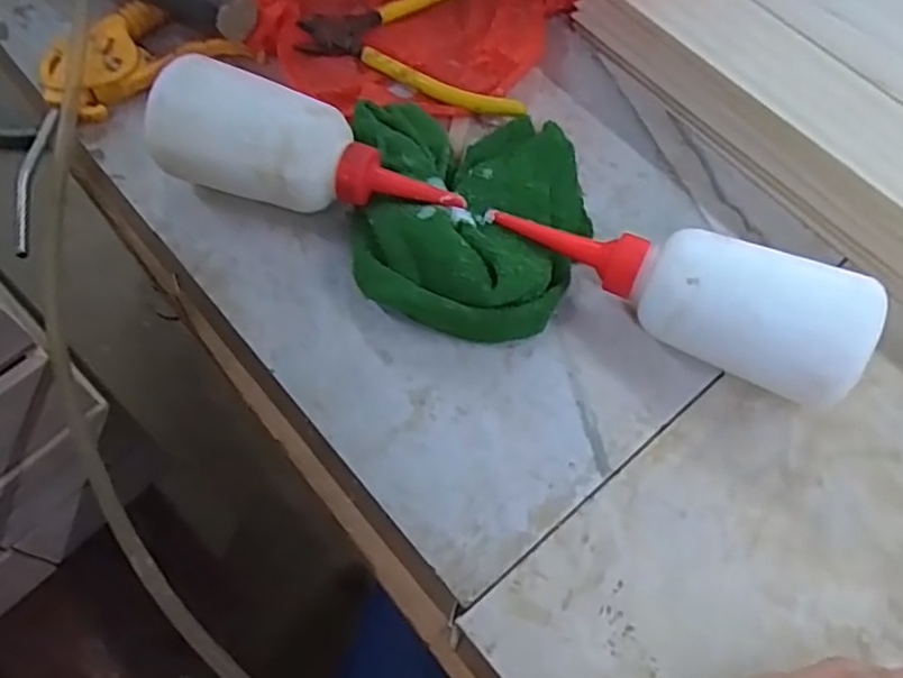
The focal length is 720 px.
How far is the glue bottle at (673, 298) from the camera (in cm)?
33.3
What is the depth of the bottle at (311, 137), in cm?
36.5
